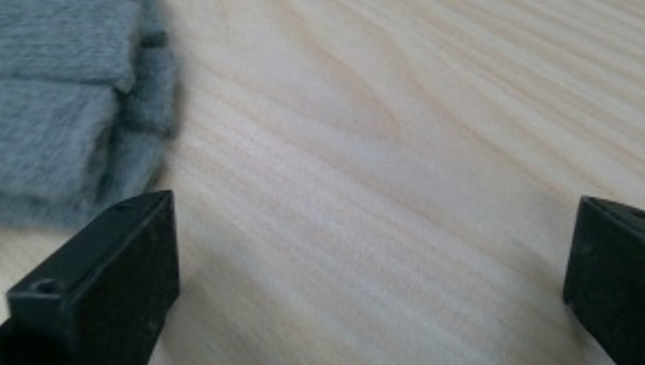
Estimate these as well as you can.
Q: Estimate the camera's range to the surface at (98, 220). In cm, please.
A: 7.7 cm
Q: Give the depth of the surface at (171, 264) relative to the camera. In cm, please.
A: 9.1 cm
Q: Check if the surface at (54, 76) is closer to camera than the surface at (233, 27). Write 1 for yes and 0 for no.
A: 1
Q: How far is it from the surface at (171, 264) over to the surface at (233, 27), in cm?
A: 7.7 cm
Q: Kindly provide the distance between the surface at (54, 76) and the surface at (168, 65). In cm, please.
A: 2.7 cm
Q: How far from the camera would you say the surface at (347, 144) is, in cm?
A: 12.1 cm
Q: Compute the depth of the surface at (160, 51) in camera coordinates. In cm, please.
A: 12.9 cm
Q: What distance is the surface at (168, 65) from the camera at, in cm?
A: 12.7 cm
